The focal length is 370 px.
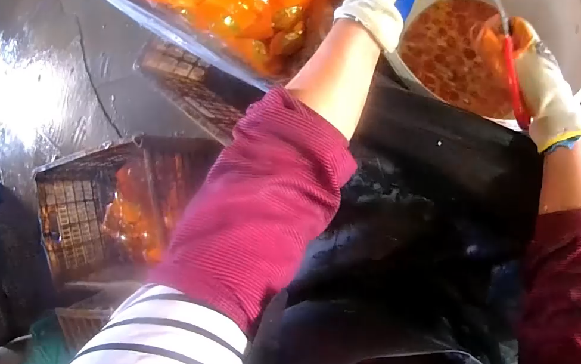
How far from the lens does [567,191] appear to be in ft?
0.82

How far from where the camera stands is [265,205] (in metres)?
0.26

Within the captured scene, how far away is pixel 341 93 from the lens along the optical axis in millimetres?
309

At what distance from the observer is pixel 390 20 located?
298mm

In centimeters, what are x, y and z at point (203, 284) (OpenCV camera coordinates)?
(-5.1, 5.9, 20.3)

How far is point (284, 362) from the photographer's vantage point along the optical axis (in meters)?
0.20

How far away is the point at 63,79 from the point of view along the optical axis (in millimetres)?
1041

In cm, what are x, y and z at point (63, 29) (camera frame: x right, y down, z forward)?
(-85.3, -53.4, 107.0)

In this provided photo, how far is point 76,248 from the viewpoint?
2.909 ft

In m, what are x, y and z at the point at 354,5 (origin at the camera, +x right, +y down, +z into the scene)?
(0.053, -0.158, 0.300)

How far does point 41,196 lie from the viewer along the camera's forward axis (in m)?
0.80

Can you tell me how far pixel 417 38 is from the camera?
64.8 cm
